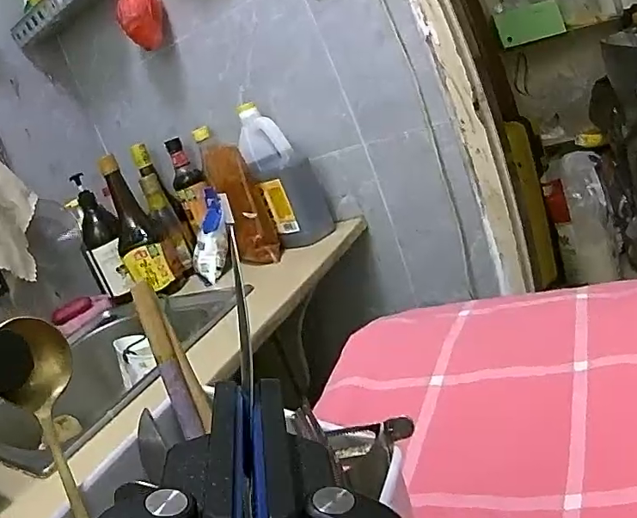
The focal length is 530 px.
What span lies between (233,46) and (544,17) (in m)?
1.271

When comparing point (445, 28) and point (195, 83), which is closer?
point (445, 28)

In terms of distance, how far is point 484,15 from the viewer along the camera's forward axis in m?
1.752

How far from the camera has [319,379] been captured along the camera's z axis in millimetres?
1103

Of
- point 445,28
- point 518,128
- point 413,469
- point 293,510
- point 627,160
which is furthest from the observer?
point 518,128

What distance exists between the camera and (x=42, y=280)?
3.013 feet

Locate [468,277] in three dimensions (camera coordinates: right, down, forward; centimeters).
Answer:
(25.7, 3.1, 88.2)

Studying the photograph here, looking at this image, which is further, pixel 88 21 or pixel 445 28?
pixel 88 21

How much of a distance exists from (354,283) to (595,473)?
0.736 metres

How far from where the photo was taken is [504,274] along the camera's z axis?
0.866 metres

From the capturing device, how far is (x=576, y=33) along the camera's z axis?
5.580 ft

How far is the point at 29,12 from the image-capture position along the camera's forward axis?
870mm

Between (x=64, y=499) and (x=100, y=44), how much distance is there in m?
0.922

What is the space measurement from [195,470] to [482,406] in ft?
0.945

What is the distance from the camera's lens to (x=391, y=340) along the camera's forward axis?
454mm

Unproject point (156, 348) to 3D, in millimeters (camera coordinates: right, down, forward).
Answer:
(-57, 32, 180)

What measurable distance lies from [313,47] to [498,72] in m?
1.248

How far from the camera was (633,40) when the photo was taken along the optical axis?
0.997 m

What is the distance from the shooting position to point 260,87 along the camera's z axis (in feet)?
2.912

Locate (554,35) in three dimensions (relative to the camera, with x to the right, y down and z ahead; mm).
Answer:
(862, -774, 1625)

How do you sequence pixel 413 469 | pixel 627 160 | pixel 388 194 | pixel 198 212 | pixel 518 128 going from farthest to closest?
pixel 518 128
pixel 627 160
pixel 198 212
pixel 388 194
pixel 413 469

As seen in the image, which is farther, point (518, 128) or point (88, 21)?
point (518, 128)

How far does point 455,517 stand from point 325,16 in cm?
74.4
